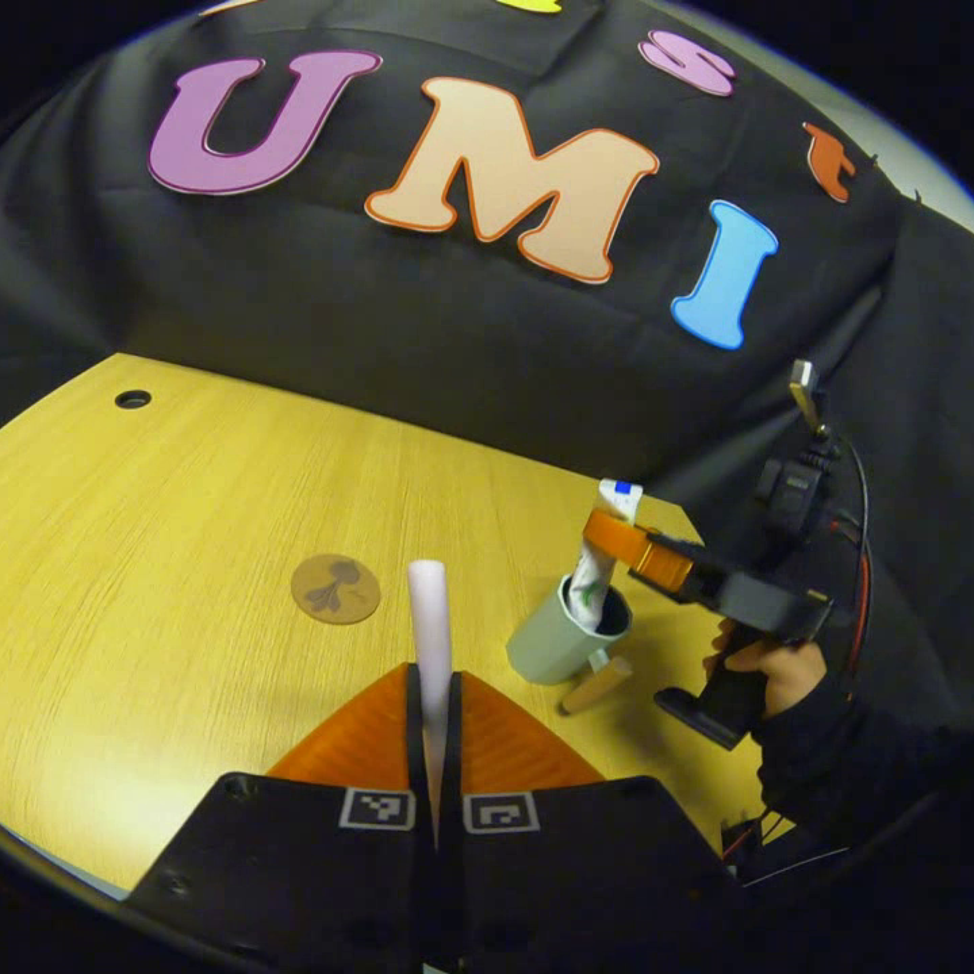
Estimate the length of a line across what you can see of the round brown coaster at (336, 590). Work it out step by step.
Real span ~ 8.3 cm
Edges: (289, 585), (381, 594)
Span in the image = sqrt((381 - 289)**2 + (594 - 585)**2) = 92 px
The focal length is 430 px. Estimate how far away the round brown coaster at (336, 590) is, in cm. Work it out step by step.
Distance from the camera = focal length * real span / span in the image = 430 * 8.3 / 92 = 38.8 cm
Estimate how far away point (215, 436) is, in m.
0.50
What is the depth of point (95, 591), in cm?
27.2
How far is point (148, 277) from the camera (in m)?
0.46
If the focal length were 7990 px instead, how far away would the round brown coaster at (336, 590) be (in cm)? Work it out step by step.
Distance from the camera = focal length * real span / span in the image = 7990 * 8.3 / 92 = 720.8 cm
